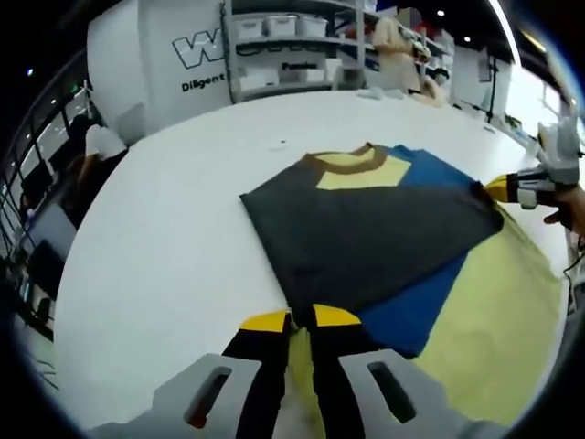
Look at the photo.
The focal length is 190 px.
**Does the spot at pixel 164,303 fall at a range of less than 0.2 meters from the camera?**
yep

**How far do you reckon the spot at pixel 154,152 is from the spot at pixel 338,101 in m?**
around 0.629 meters

**Which is closer: the spot at pixel 154,152, the spot at pixel 347,80?**
the spot at pixel 154,152

**Looking at this photo, what's the depth of the spot at pixel 338,101 in m?**
around 0.607 meters

